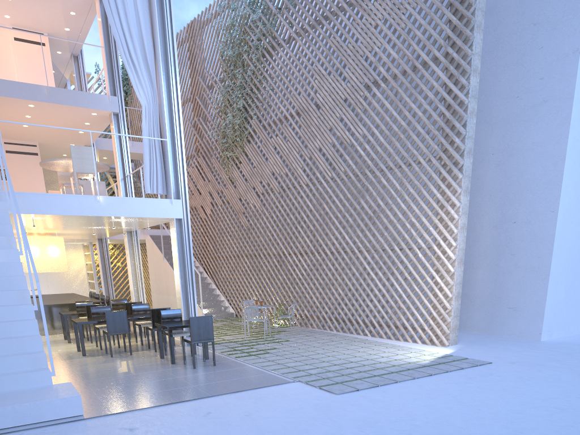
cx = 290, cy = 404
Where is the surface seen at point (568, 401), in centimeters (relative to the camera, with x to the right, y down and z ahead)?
(164, -2, 273)

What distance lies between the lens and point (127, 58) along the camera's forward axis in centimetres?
399

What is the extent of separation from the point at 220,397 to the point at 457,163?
9.94 ft

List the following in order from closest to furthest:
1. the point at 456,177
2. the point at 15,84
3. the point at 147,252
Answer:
the point at 456,177
the point at 15,84
the point at 147,252

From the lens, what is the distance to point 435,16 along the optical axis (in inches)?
153

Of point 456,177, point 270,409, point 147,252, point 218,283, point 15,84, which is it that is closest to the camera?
point 270,409

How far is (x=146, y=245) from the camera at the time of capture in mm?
7972

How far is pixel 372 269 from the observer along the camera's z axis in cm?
503

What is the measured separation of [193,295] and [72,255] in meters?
5.66

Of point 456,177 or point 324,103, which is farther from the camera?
point 324,103

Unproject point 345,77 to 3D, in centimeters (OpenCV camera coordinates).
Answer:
(58, -337, 480)

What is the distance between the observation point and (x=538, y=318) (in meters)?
4.65

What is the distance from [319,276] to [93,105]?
10.8 feet

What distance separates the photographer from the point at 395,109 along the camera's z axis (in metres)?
4.42

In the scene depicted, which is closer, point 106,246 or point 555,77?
point 555,77

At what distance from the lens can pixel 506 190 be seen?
471 cm

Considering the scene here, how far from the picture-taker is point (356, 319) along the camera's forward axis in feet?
17.6

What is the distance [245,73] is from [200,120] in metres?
1.35

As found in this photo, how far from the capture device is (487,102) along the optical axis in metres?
4.72

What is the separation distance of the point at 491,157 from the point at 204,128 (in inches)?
171

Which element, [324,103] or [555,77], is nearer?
[555,77]

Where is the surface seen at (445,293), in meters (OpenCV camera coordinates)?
(1.48, -1.06, 4.43)

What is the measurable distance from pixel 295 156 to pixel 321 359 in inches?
117
